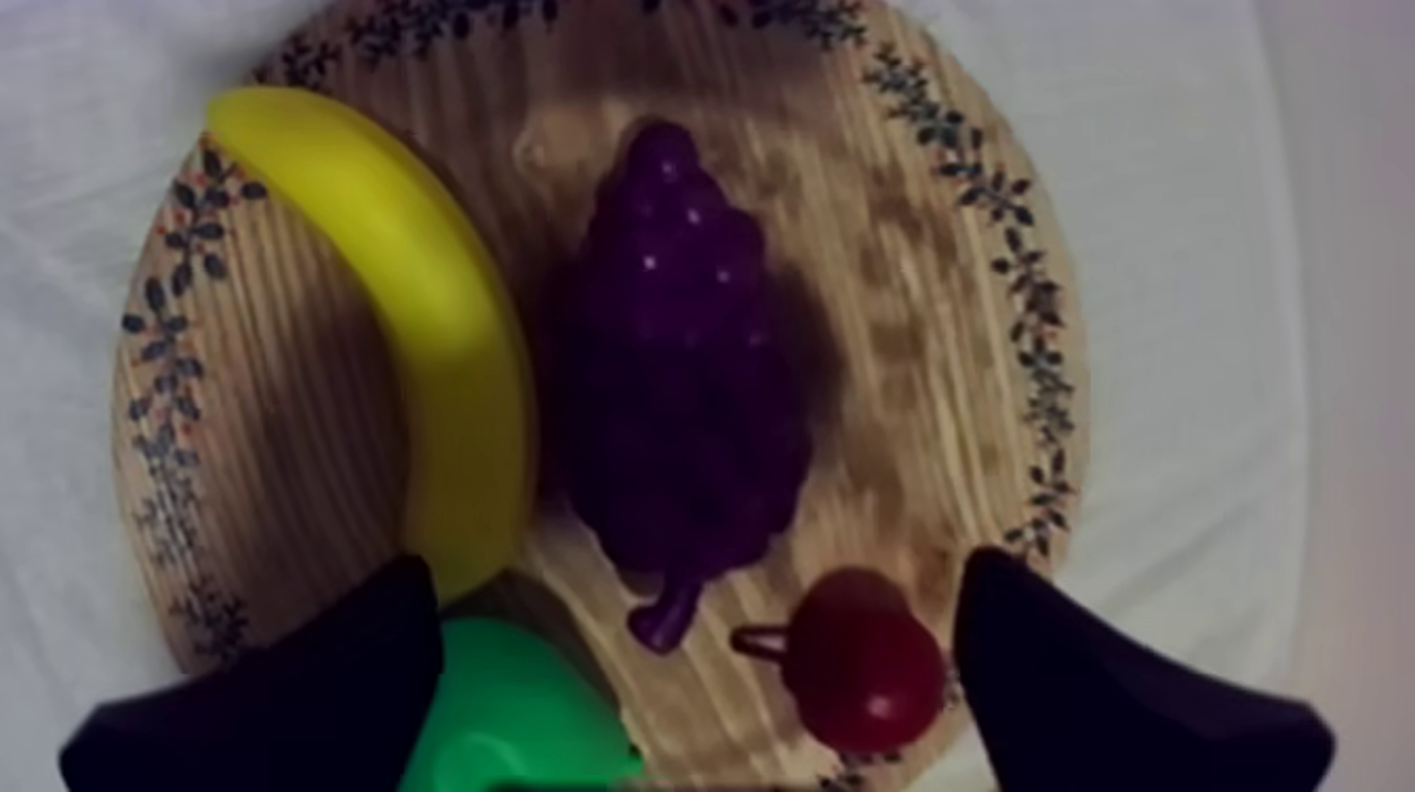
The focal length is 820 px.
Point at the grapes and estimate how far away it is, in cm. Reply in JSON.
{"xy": [685, 367], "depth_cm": 18.6}
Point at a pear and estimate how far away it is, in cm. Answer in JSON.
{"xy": [516, 725], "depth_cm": 17.2}
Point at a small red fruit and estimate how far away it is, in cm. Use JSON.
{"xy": [864, 660], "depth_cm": 22.1}
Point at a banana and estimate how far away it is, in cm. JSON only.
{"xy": [430, 317], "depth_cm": 17.1}
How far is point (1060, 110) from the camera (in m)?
0.263
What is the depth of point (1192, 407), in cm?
30.5
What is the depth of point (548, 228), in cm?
21.2
